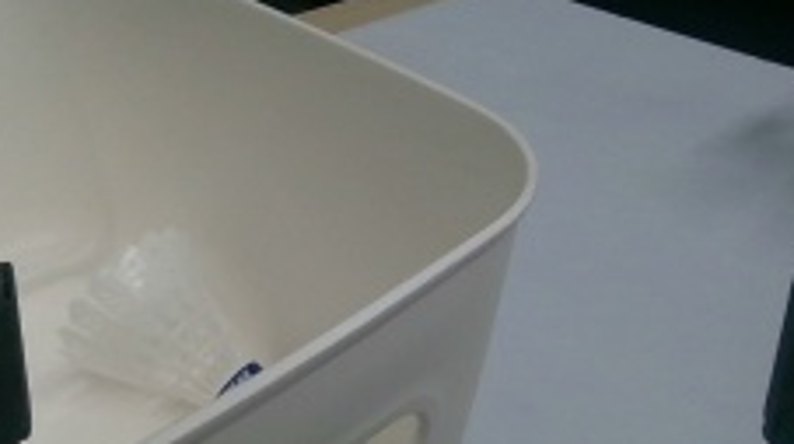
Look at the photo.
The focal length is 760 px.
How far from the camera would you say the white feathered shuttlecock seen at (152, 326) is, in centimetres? Somewhere near 27.3 centimetres.
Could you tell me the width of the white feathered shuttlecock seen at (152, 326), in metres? 0.057 metres wide.
